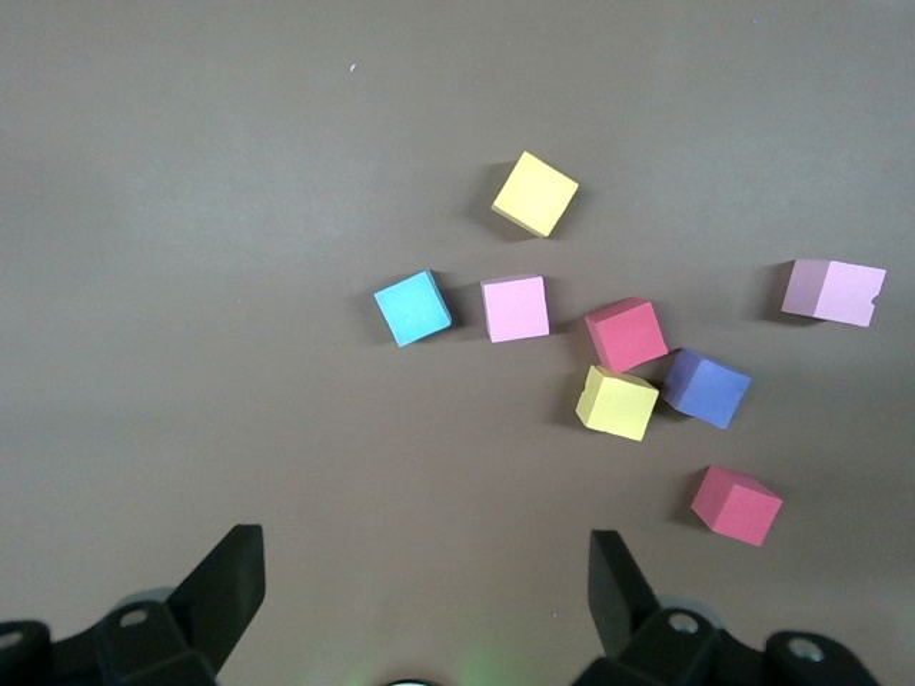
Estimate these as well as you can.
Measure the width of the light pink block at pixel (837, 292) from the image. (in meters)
0.057 m
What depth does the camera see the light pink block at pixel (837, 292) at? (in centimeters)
55.4 cm
